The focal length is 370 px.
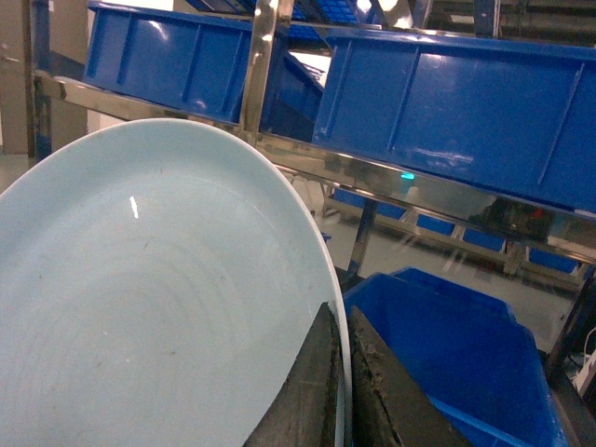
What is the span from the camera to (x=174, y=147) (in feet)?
0.44

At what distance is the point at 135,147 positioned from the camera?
0.14m

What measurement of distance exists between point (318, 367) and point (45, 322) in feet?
0.40

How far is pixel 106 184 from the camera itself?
0.15 metres

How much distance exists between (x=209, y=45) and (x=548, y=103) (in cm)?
58.4

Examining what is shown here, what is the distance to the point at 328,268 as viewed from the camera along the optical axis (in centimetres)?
9.3

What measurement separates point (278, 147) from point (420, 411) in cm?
53.1

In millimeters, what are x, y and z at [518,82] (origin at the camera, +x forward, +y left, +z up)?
(459, -266, 185)

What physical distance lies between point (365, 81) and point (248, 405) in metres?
0.54

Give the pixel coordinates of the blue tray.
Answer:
(456, 349)

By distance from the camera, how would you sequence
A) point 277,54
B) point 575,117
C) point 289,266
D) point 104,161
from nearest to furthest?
1. point 289,266
2. point 104,161
3. point 575,117
4. point 277,54

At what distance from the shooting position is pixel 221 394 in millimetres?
110

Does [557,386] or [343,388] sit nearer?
[343,388]

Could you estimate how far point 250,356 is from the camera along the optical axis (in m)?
0.11

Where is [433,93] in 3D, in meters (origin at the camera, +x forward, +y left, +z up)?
(0.505, -0.177, 0.188)

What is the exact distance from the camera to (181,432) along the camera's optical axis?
109 millimetres

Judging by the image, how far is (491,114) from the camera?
473mm

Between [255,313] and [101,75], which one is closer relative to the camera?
[255,313]
